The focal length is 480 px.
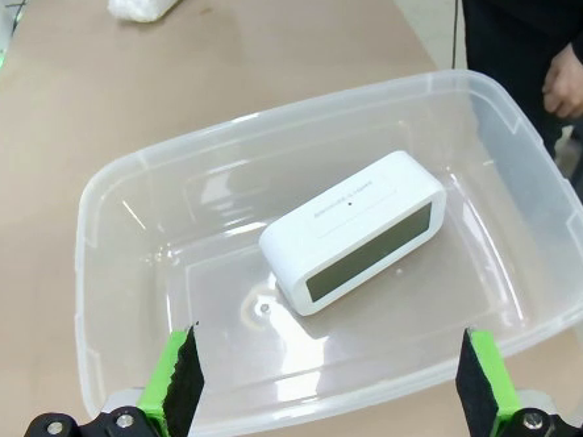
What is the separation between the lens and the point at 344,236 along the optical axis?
31.7cm

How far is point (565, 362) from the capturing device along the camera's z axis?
311 millimetres

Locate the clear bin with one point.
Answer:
(541, 275)

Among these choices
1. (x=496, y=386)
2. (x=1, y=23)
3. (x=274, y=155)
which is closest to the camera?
(x=496, y=386)

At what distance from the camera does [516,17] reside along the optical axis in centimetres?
55.9

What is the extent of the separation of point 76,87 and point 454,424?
572 millimetres

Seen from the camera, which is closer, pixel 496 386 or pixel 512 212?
pixel 496 386

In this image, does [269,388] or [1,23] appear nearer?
[269,388]

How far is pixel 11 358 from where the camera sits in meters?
0.38

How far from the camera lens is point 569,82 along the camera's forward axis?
1.743ft

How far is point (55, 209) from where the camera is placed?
46.6cm

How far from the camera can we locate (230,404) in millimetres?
339

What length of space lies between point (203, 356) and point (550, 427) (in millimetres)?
310

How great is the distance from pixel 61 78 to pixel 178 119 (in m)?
0.23

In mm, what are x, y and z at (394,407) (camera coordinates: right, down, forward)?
(73, 135, 319)

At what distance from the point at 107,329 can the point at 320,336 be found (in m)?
0.16

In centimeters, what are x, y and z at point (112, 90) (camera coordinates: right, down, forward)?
(-22.3, -15.8, 55.1)

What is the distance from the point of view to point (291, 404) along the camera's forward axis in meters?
0.33
